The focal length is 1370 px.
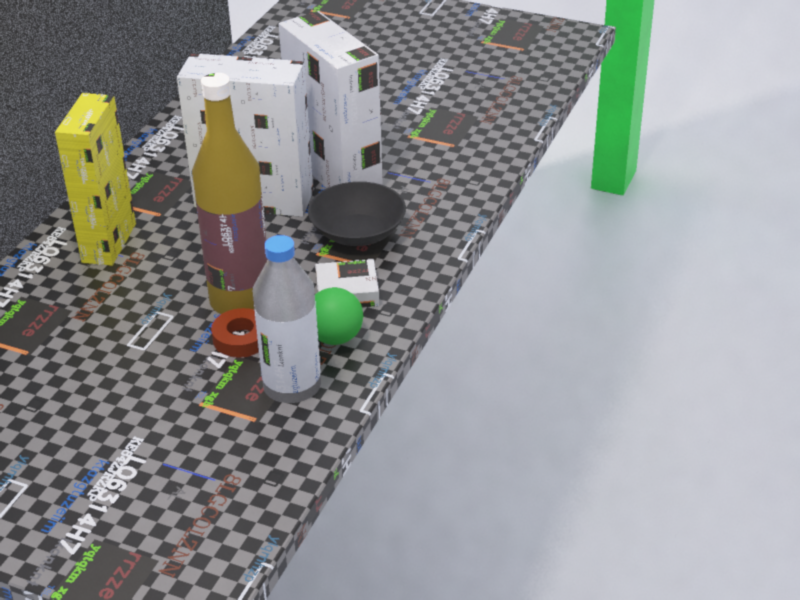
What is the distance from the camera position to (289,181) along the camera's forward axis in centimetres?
176.7

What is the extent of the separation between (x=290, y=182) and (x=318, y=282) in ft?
0.59

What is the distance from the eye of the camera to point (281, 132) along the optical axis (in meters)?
1.72

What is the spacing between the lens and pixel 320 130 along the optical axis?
1800 millimetres

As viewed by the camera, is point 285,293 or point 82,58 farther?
point 82,58

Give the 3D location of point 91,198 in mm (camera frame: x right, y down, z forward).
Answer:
(-373, -123, 1662)

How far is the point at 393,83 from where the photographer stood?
206.6 cm

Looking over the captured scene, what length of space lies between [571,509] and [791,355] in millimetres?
593

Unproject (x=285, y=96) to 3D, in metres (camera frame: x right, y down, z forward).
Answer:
(-0.141, -0.250, 1.688)

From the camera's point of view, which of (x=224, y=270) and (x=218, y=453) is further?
(x=224, y=270)

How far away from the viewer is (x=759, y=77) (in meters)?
3.41

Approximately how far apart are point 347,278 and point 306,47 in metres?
0.31

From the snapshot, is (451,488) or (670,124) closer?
(451,488)

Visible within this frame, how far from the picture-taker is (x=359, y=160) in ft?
5.88

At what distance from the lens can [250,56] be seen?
2.14 m

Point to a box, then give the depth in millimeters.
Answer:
[351,279], 1654 millimeters

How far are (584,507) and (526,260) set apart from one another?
68.9cm

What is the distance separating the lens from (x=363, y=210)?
1.80 meters
